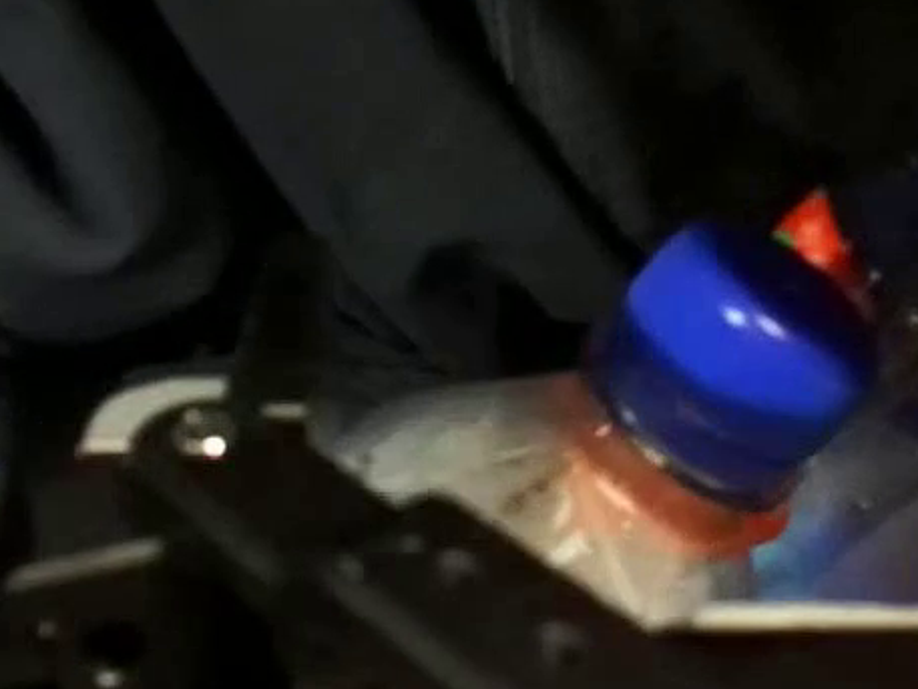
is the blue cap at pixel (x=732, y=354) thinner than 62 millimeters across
yes

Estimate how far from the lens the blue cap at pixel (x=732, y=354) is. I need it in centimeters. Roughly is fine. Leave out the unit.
18

